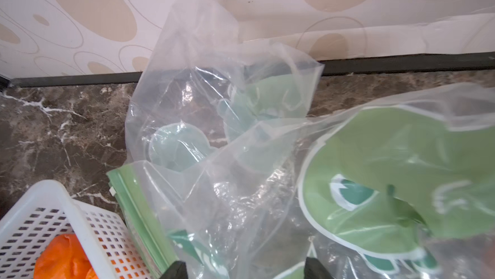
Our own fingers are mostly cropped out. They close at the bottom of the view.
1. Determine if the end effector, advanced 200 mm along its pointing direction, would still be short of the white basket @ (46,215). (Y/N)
N.
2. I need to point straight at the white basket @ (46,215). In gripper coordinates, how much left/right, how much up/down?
It's 257 mm to the left and 77 mm down in the gripper's frame.
